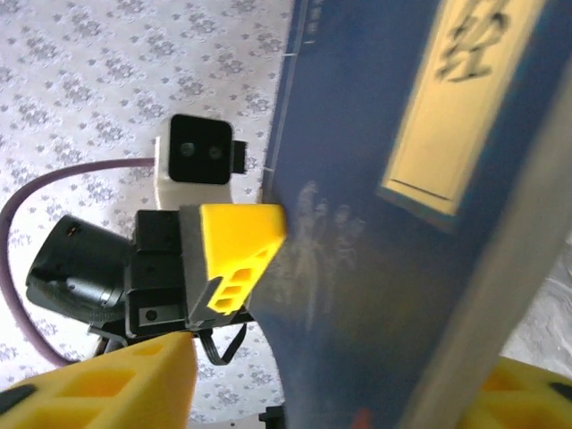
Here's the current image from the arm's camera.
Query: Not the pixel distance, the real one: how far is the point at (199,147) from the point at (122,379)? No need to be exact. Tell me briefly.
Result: Estimated: 15 centimetres.
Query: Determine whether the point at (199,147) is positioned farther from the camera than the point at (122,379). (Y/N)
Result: Y
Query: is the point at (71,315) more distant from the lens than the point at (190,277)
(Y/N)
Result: Y
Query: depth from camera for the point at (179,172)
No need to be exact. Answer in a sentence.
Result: I'd estimate 19 centimetres.
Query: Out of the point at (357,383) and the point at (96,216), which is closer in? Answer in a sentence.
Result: The point at (357,383) sits closer.
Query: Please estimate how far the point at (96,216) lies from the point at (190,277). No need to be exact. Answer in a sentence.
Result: They're about 63 centimetres apart.
